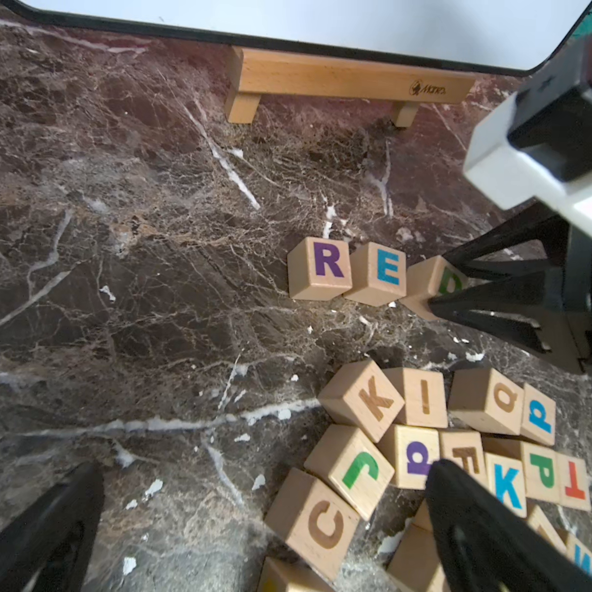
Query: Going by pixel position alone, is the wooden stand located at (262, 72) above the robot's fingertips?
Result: Yes
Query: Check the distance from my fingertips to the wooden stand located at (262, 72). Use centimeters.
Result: 19 cm
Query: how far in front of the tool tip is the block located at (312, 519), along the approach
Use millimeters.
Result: 30 mm
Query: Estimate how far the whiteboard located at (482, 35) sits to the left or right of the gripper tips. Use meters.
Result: Right 0.17 m
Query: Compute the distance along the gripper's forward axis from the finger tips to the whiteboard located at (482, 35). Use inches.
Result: 9 in
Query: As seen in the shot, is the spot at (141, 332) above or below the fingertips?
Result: Above
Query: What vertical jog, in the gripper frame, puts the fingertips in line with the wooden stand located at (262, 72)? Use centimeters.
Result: Up 10 cm
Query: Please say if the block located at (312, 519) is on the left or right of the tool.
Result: Right
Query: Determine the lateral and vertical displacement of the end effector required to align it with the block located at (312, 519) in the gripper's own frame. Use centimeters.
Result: Right 2 cm, then down 7 cm
